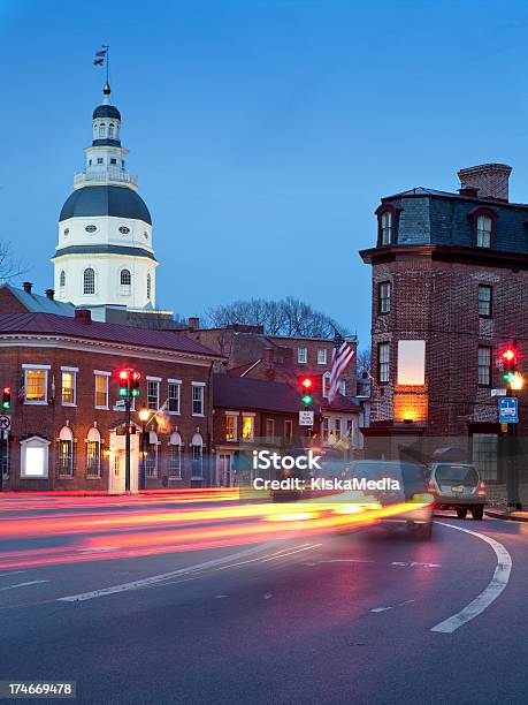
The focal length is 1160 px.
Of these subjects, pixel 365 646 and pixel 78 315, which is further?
pixel 78 315

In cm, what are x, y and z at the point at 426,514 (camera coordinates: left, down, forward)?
(-343, 342, 2447)

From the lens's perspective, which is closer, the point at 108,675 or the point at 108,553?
the point at 108,675

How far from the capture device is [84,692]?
316 inches

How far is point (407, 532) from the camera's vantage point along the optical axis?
82.0ft

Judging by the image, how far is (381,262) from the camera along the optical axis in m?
57.3

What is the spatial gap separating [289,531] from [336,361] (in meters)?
23.9

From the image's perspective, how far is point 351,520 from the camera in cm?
2681

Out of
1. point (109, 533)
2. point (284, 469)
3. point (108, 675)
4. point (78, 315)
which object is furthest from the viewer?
point (78, 315)

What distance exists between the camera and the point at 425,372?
56125 millimetres

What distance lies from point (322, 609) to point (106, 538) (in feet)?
35.9

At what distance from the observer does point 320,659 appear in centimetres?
945

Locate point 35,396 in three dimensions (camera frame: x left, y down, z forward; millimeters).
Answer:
(12654, 2448, 63969)

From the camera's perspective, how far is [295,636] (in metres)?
10.6

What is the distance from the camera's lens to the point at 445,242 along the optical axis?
56469 mm

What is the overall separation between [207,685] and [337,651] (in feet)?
6.01

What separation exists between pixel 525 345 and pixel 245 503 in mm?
23388

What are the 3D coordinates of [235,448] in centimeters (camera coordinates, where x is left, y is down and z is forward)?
(195, 651, 7844)

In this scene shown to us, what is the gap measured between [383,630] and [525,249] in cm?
4947

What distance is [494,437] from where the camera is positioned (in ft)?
188

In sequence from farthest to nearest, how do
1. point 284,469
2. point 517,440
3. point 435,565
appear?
point 517,440 > point 284,469 > point 435,565

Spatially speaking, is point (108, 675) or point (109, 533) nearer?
point (108, 675)

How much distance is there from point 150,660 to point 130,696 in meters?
1.30
